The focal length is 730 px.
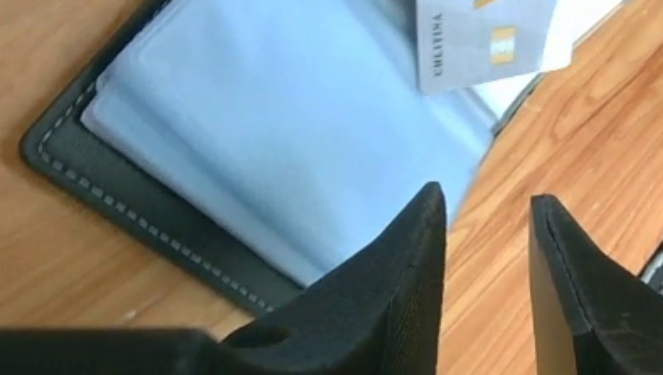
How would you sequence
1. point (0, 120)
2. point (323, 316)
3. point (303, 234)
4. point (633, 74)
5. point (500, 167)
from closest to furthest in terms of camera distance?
point (323, 316)
point (0, 120)
point (303, 234)
point (500, 167)
point (633, 74)

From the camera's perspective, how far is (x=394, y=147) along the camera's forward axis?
0.19 m

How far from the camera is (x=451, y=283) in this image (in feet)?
0.73

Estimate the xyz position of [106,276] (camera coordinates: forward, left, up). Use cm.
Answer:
(17.1, 4.6, -1.8)

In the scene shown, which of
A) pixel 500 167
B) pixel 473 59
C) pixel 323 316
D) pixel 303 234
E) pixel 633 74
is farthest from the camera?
pixel 633 74

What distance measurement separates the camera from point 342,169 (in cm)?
18.5

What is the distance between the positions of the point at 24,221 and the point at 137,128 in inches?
1.11

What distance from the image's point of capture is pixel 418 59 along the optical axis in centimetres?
19.9

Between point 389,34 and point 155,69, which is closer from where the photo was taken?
point 155,69

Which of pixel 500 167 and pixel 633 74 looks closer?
pixel 500 167

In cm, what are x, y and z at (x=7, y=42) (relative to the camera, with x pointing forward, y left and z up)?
(15.8, 6.3, 2.9)

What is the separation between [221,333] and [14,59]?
76mm

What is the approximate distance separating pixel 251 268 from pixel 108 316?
31 millimetres

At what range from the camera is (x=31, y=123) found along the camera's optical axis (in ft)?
0.53

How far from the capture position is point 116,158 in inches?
6.40

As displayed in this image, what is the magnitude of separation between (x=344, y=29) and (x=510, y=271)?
0.10 m

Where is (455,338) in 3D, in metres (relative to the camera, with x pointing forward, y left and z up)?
(0.225, -0.038, -0.046)

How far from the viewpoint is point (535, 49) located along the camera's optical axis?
216mm

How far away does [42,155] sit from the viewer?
0.513 feet

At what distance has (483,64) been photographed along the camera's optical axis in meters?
0.21

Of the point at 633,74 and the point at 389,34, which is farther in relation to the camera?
the point at 633,74

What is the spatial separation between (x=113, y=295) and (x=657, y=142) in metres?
0.21

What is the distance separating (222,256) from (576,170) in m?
0.14
